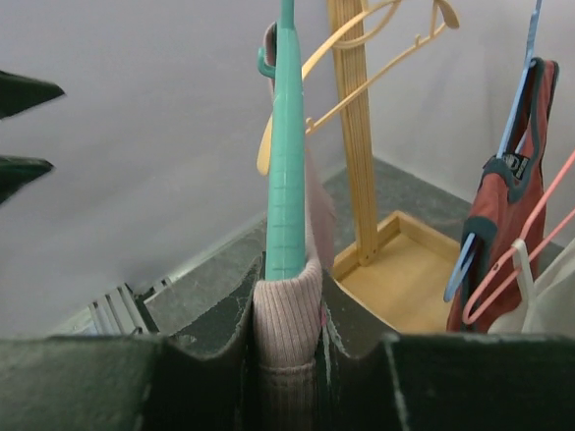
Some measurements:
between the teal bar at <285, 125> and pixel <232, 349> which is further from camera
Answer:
The teal bar at <285, 125>.
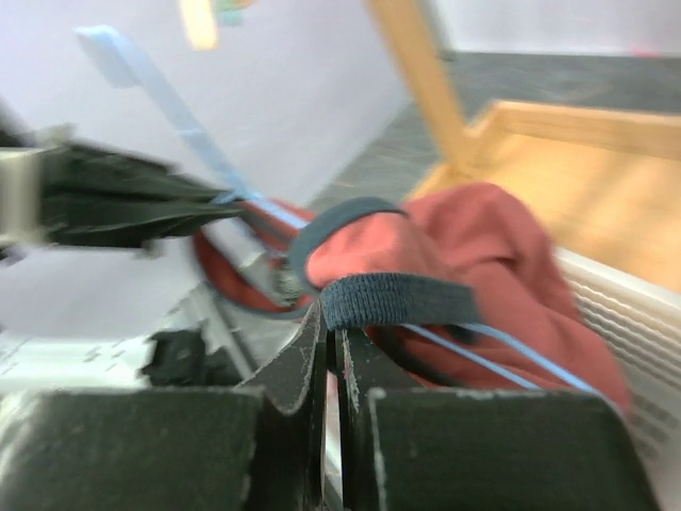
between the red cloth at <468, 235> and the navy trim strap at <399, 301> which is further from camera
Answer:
The red cloth.
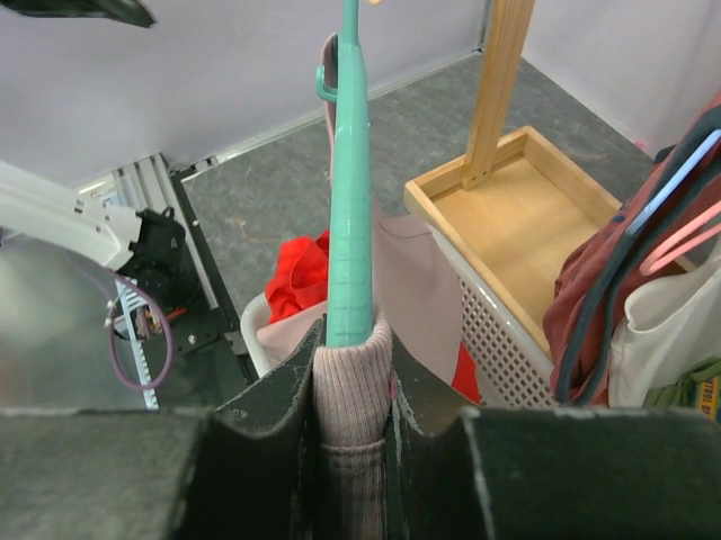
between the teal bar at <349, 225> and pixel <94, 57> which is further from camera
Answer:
Pixel <94, 57>.
